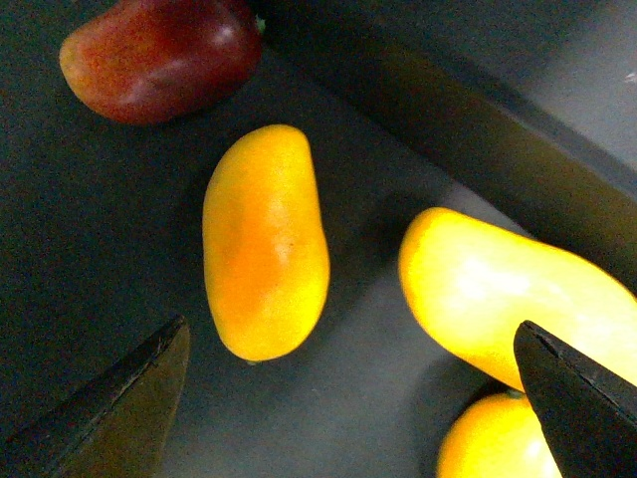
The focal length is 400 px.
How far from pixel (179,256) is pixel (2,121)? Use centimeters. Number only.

15.8

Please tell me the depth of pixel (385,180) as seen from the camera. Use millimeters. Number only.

214

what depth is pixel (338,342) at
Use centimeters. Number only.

21.3

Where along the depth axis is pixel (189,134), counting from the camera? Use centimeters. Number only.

23.3

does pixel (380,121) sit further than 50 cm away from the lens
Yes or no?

no

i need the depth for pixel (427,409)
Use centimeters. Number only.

20.3

